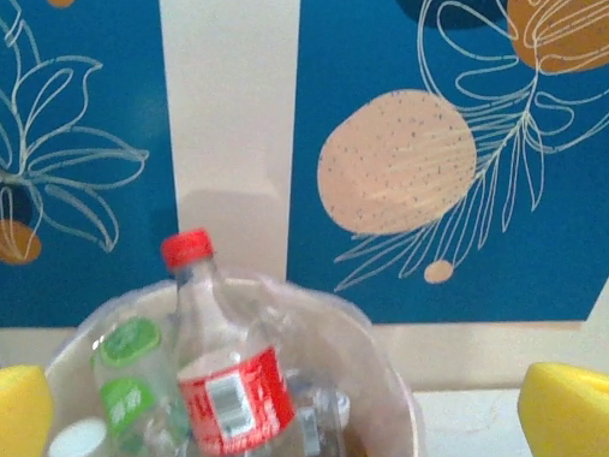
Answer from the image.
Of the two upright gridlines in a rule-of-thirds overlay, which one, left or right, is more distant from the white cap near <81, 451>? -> right
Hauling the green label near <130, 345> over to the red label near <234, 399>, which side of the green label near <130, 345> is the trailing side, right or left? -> left
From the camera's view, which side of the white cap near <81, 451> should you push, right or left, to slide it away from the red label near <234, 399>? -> right
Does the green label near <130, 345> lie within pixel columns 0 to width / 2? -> yes
